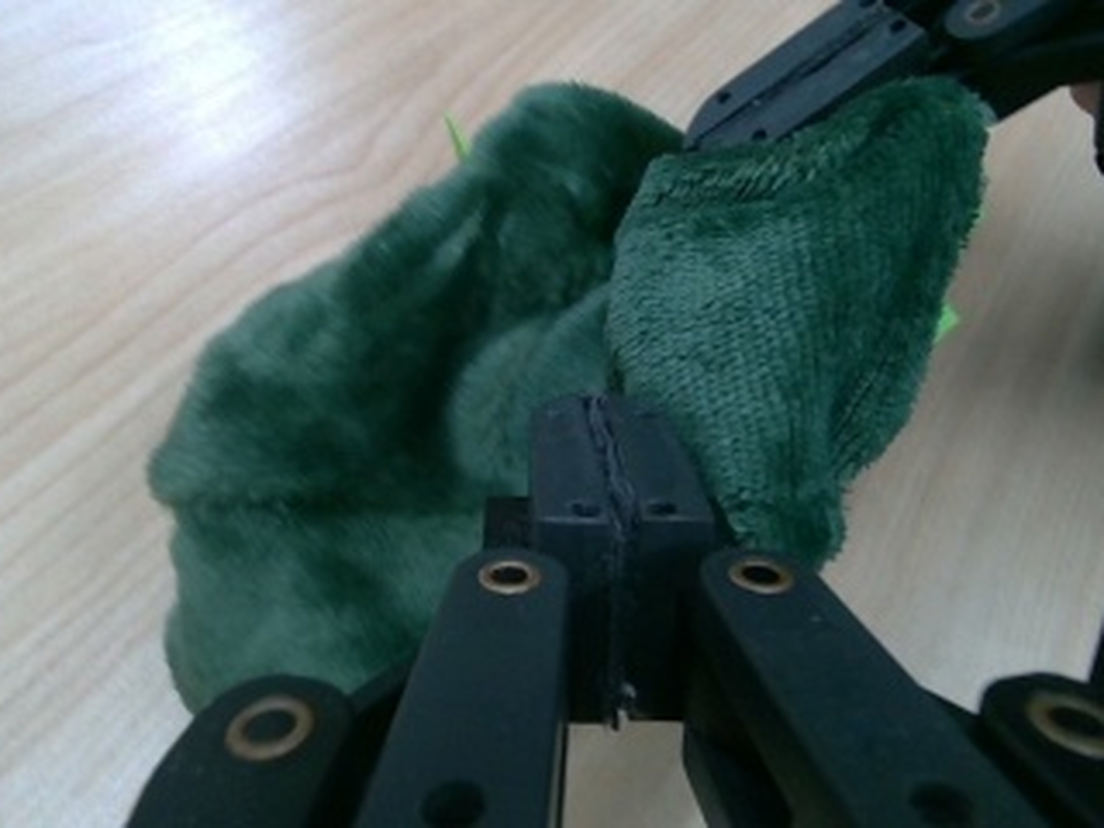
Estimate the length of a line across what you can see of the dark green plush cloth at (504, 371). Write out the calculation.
Physical size ≈ 14.1 cm
Endpoints: (153, 467), (958, 248)
Size in the image = √((958 - 153)² + (467 - 248)²) = 834 px
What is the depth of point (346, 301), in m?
0.145
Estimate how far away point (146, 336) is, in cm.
20.2
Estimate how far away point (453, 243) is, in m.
0.158
